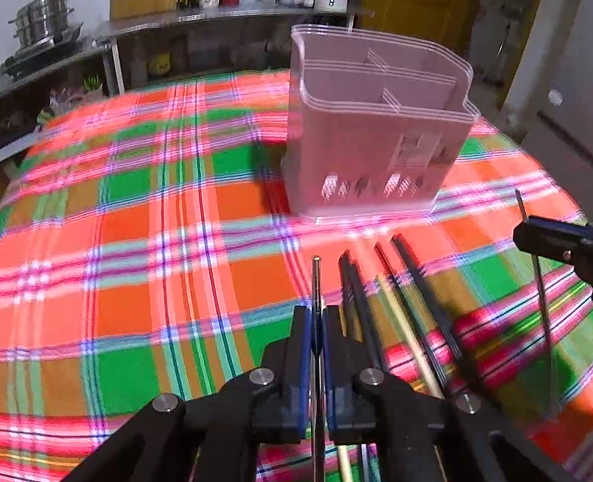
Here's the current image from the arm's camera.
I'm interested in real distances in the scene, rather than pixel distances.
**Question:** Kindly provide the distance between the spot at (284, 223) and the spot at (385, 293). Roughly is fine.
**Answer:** approx 10cm

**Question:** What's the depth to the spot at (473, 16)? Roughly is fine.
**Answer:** Looks like 231cm.

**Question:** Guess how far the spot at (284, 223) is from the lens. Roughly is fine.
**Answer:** It's roughly 26cm from the lens.

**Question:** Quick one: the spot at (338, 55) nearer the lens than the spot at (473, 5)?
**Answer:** yes

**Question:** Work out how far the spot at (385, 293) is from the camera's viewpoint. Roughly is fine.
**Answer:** About 23cm.

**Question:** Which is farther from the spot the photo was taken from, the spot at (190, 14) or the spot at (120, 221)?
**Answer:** the spot at (190, 14)

